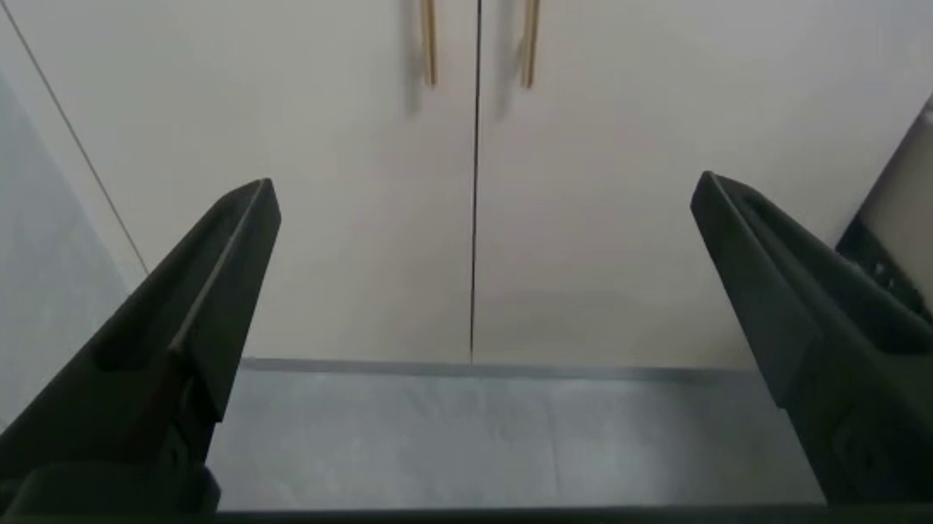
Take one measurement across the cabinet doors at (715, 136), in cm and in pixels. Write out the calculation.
Physical size: about 39.9 cm
Endpoints: (482, 136), (904, 136)
Apparent size = 904 - 482 = 422 px
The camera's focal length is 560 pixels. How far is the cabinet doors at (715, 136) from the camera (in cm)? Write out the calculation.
Depth = focal length * physical size / apparent size = 560 * 39.9 / 422 = 52.9 cm
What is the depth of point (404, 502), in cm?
75.6
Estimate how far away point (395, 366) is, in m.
0.88
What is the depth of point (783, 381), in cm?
9.2
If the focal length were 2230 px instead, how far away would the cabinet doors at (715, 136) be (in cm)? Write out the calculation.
Depth = focal length * physical size / apparent size = 2230 * 39.9 / 422 = 210.8 cm
